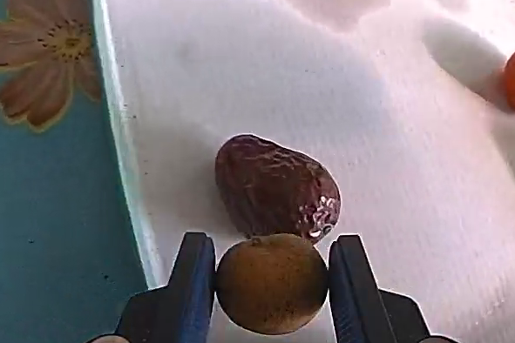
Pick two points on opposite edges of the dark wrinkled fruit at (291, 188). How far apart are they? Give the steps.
Physical span ≈ 4.1 cm
Opposite edges: (216, 182), (339, 192)
Apparent span = √((339 − 216)² + (192 − 182)²) = 123 px
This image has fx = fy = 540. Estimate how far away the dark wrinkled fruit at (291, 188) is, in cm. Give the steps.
Distance from the camera = focal length × physical span / apparent span = 540 × 4.1 / 123 = 18.0 cm
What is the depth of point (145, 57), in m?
0.211
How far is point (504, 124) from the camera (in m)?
0.247
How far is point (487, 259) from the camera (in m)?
0.208
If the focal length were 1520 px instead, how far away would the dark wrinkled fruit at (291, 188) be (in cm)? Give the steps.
Distance from the camera = focal length × physical span / apparent span = 1520 × 4.1 / 123 = 50.7 cm
